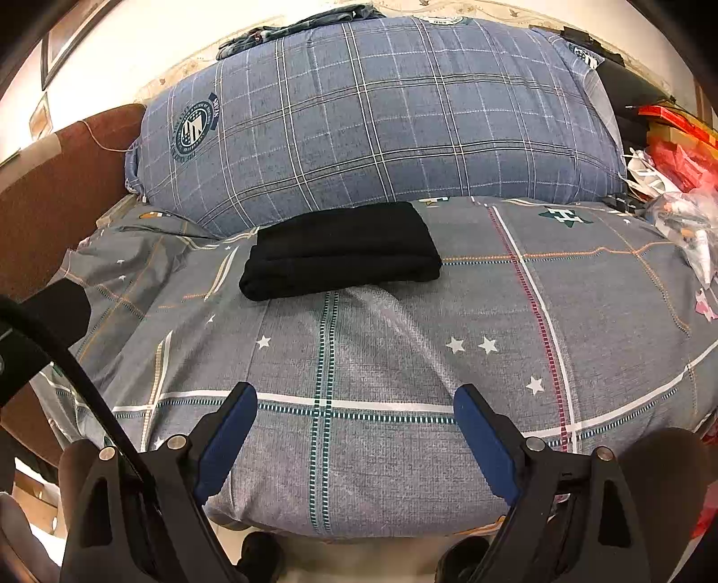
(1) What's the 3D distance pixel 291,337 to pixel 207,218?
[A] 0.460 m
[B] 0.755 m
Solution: A
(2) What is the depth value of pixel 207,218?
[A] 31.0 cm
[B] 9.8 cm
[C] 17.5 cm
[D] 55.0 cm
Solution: D
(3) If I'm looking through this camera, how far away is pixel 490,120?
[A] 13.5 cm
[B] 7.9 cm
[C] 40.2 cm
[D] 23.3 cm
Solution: C
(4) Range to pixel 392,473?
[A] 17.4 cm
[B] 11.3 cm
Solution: A
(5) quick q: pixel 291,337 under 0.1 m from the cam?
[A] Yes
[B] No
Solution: B
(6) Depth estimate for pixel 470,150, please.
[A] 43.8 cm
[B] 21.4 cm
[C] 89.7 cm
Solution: A
